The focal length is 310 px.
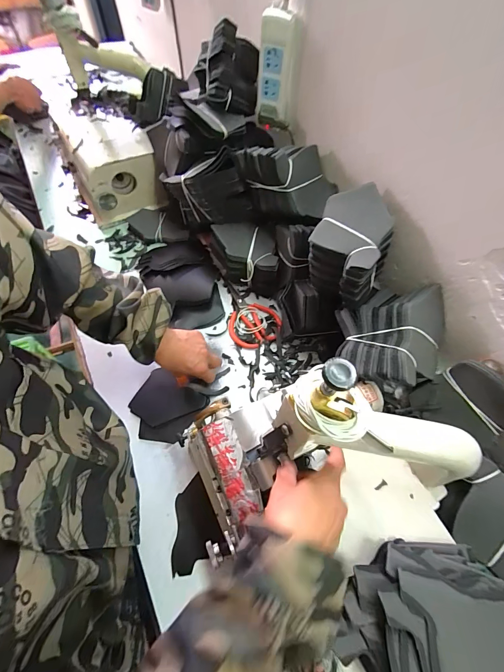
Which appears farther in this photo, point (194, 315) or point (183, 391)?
point (194, 315)

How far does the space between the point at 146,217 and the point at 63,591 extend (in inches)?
29.90

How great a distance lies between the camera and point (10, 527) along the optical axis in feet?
0.707

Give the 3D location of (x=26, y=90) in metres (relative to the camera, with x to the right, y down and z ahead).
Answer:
(-0.601, -0.654, 0.834)

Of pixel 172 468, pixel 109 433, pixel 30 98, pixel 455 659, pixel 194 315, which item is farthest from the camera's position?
pixel 30 98

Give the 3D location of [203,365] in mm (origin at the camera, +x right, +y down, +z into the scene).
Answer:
(-80, 48, 514)

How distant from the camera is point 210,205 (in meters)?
0.609

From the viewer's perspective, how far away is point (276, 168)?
1.699ft

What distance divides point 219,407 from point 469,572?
1.052 feet

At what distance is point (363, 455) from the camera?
0.395 meters

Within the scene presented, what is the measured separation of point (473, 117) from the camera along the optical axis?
0.575m

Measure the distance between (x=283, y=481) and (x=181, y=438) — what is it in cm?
22.9

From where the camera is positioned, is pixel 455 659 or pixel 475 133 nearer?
pixel 455 659

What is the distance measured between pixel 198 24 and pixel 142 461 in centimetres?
109.6

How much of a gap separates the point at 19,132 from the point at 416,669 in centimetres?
137.4

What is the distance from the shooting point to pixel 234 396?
57.7 centimetres

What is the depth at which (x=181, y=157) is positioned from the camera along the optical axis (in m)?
0.646

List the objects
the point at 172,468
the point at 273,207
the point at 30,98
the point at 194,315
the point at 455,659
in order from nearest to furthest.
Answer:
the point at 455,659, the point at 172,468, the point at 273,207, the point at 194,315, the point at 30,98

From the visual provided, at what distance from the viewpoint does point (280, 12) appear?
0.499 metres

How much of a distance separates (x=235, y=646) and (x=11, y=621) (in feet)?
0.485

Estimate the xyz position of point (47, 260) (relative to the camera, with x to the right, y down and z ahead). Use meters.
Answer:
(-0.228, -0.084, 0.349)

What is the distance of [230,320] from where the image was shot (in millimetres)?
661

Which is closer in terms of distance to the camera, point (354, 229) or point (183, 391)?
point (354, 229)
